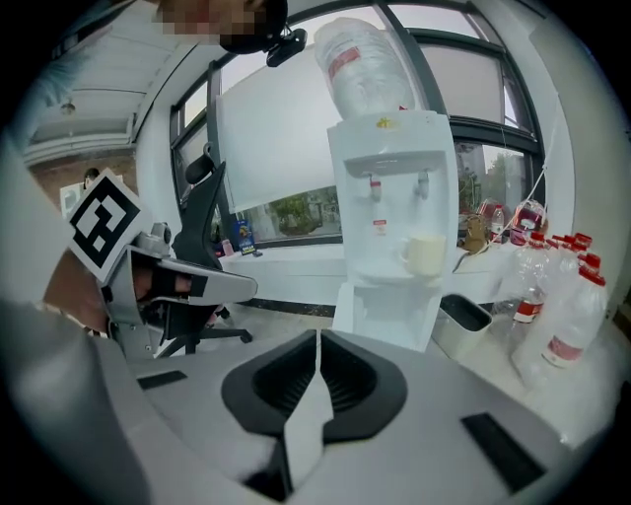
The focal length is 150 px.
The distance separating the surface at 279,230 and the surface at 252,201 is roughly 35.0cm.
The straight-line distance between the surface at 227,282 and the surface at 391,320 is 65.4cm.
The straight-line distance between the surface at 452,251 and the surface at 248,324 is 111.2cm.
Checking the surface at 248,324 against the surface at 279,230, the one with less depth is the surface at 248,324.
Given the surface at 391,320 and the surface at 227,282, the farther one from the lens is the surface at 391,320.
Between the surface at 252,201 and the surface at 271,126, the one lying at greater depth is the surface at 252,201.
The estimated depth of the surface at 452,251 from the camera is 30.5cm.
